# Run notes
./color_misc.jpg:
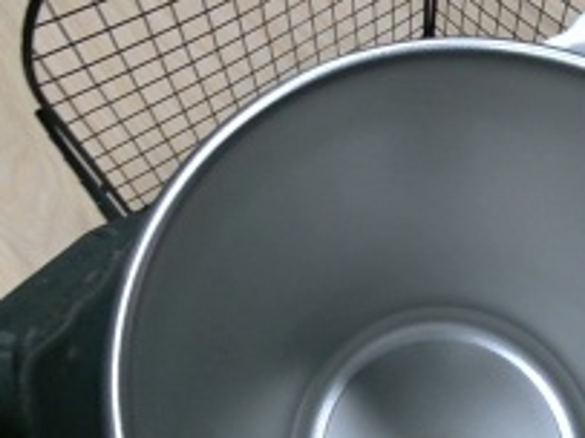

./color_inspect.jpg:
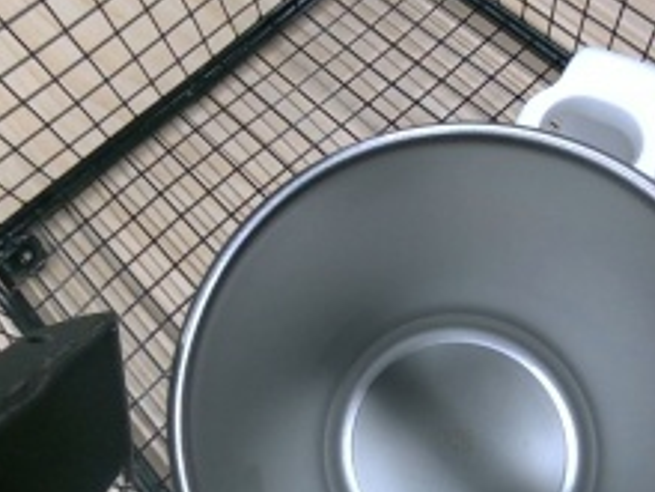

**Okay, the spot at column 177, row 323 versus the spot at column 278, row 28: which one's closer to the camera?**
The spot at column 177, row 323.

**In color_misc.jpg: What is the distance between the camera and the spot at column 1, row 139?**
~37.9 cm.

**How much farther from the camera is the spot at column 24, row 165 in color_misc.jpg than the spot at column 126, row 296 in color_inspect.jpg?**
14.0 cm.

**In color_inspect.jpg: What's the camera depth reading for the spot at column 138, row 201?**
~24.2 cm.

